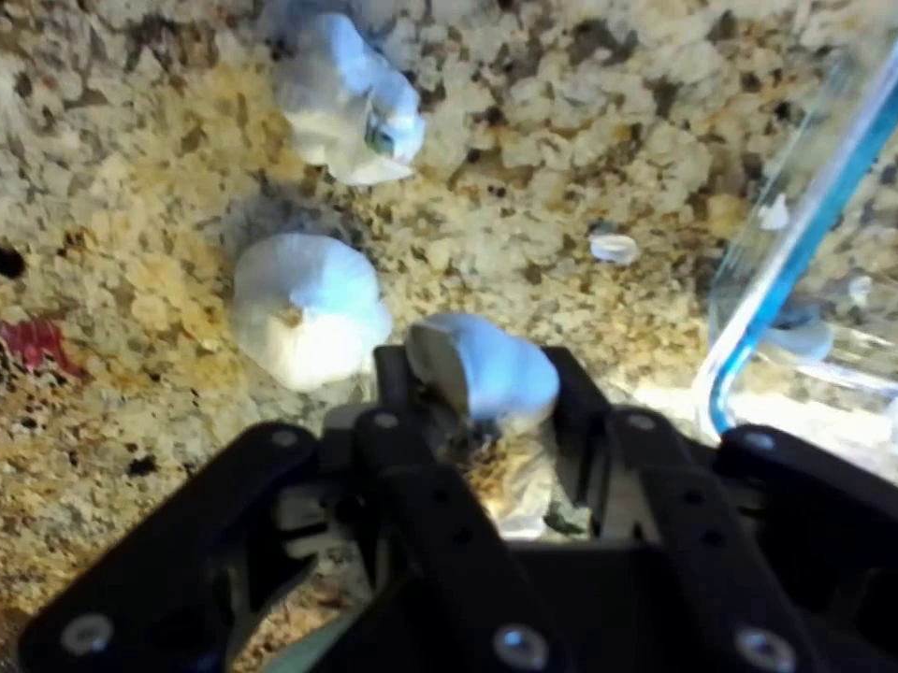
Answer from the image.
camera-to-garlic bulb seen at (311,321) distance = 9 inches.
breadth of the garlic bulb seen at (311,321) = 2 inches.
